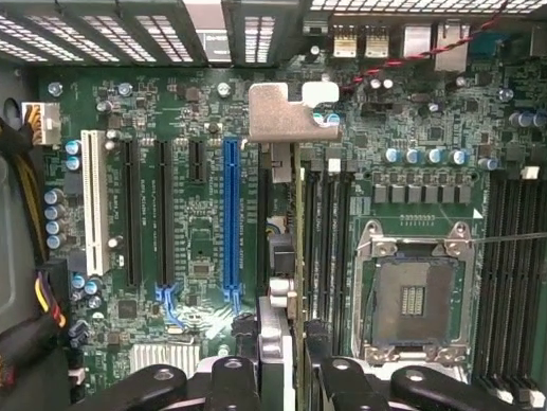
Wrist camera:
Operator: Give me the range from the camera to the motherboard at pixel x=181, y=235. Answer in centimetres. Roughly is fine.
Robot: 26 centimetres
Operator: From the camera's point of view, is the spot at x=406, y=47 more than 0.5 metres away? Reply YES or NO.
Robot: NO
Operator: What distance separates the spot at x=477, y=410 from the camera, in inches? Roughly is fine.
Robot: 3 inches
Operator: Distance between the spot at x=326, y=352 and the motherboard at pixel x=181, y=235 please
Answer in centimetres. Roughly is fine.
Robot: 15 centimetres
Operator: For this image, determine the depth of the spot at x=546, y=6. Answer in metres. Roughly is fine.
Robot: 0.20 metres
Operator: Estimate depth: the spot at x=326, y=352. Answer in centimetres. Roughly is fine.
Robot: 12 centimetres
